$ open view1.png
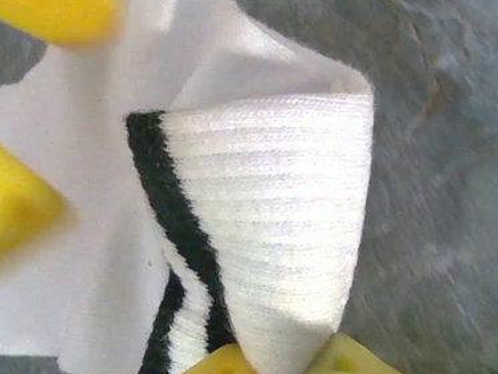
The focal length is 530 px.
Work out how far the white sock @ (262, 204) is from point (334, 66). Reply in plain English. Looks like 4.2 cm.
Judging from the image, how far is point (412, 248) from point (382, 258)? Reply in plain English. Roughly 0.6 cm in a straight line.
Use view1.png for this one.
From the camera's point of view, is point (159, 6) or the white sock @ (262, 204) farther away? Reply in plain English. Point (159, 6) is the more distant one.
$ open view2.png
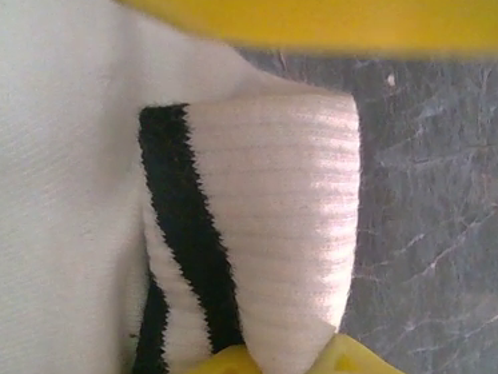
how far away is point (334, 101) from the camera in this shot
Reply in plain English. About 7.8 cm from the camera.
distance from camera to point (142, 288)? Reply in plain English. 9.2 cm from the camera.
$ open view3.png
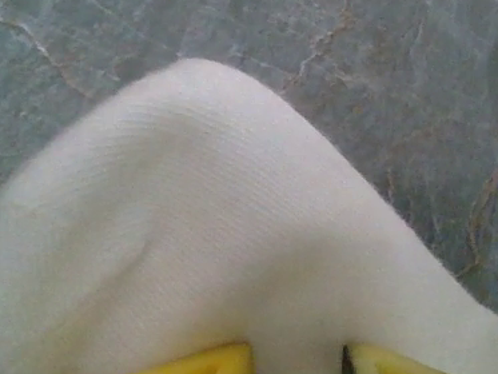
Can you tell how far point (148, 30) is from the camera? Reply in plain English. 10.1 cm or so.
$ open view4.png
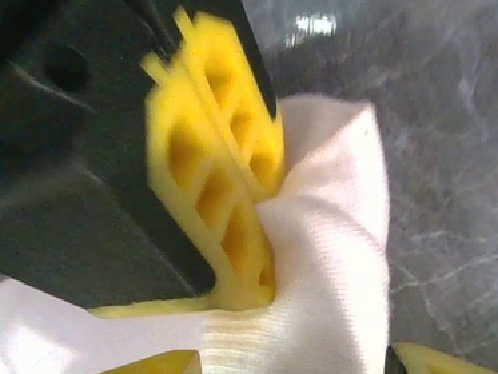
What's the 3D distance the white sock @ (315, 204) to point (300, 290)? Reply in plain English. ~1.8 cm
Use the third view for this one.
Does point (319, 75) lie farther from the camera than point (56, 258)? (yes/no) yes
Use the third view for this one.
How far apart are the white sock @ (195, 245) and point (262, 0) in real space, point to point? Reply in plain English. About 5.4 cm.
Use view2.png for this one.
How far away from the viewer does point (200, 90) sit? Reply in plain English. It's roughly 9.6 cm from the lens.
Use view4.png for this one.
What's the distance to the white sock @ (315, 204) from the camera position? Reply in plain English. 11.1 cm.
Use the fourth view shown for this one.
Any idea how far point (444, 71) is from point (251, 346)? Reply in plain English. Looks like 7.6 cm.
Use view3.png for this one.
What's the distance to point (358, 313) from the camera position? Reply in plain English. Somewhere near 10.2 cm.
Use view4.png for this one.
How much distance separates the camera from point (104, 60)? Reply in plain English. Roughly 6.9 cm.
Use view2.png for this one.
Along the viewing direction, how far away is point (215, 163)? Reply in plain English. 7.7 cm, roughly.
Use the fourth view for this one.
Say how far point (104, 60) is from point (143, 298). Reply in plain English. My estimate is 4.4 cm.
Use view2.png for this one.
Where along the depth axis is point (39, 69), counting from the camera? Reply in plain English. That's 8.5 cm.
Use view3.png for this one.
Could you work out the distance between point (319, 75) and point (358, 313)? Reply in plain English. approx 5.0 cm
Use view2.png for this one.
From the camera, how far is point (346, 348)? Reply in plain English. 8.4 cm from the camera.
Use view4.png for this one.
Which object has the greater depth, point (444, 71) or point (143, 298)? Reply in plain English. It would be point (444, 71).
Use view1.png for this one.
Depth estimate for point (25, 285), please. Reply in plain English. The camera is 15.5 cm from point (25, 285).
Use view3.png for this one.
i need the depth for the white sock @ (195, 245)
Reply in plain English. About 9.2 cm from the camera.
